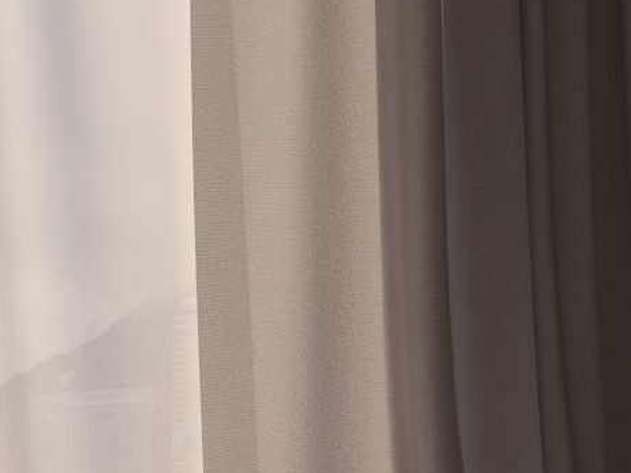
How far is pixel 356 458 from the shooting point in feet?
5.14

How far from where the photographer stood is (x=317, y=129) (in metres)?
1.64

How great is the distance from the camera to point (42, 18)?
156 cm

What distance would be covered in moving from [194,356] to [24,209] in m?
0.27

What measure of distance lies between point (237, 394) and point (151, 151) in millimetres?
321

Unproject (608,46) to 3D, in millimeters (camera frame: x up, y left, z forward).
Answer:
(308, -466, 1916)

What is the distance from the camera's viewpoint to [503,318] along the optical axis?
5.55 feet

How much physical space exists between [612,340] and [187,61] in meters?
0.76

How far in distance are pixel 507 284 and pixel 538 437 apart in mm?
219

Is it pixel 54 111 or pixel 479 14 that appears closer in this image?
pixel 54 111

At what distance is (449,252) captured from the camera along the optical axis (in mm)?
1690

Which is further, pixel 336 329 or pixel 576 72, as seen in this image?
pixel 576 72

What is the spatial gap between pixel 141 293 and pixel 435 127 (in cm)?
42

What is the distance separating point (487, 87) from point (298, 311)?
42 cm

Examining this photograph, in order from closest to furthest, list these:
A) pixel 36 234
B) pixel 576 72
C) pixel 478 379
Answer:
1. pixel 36 234
2. pixel 478 379
3. pixel 576 72

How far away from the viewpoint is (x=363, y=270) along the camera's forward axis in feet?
5.22

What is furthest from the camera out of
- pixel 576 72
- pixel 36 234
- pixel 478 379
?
pixel 576 72

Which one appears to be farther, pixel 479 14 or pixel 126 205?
pixel 479 14

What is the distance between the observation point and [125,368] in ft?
5.08

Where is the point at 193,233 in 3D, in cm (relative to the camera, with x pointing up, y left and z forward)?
(0, 15, 160)

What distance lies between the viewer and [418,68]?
1628mm

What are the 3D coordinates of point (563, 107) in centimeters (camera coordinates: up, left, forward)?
(20, -37, 181)

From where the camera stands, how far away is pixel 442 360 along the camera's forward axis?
158 centimetres
